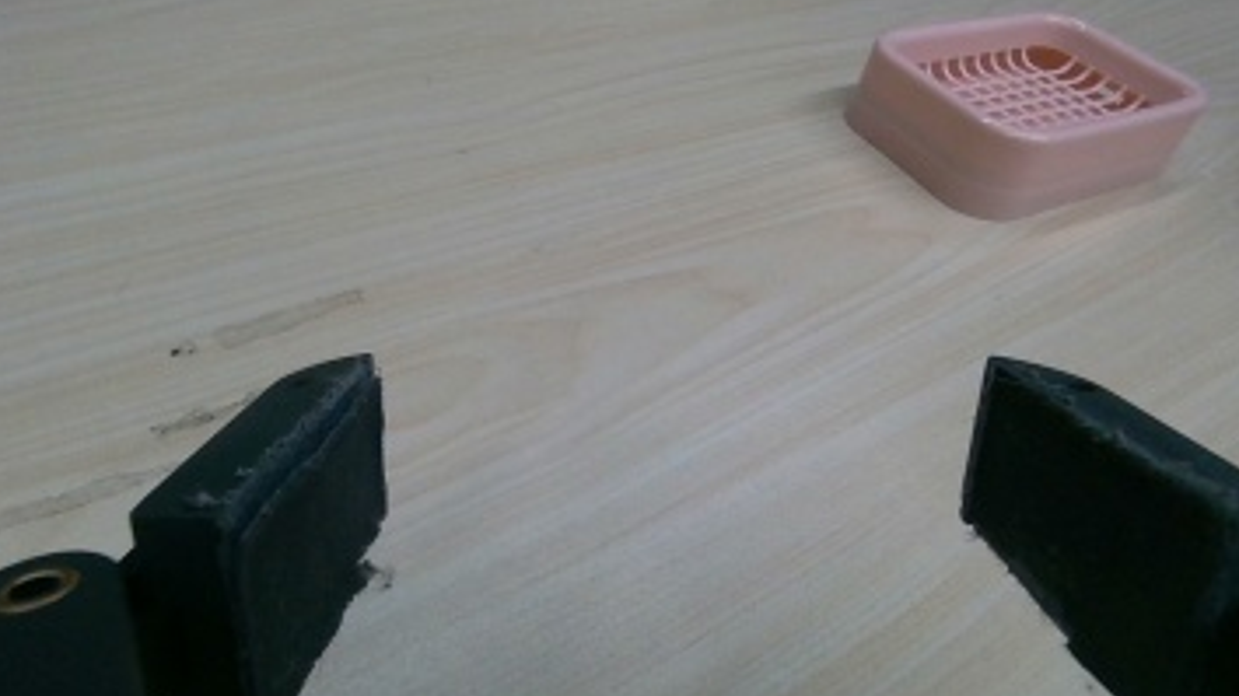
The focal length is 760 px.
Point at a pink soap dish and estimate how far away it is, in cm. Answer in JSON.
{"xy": [1027, 148], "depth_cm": 26.2}
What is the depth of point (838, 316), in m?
0.236
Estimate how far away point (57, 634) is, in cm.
5.4
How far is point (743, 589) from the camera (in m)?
0.171
